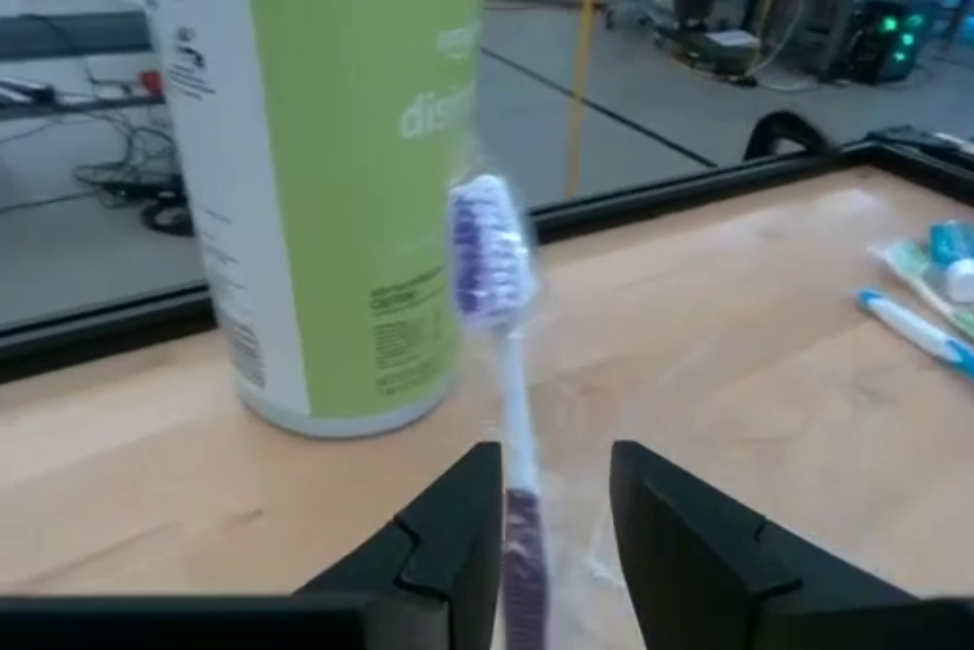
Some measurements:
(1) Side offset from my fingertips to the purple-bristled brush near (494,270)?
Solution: 1.0 centimetres left.
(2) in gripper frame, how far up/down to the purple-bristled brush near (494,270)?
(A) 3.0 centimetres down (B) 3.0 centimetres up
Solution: B
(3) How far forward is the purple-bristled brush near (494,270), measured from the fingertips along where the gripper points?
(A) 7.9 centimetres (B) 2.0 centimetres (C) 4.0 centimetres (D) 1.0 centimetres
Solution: B
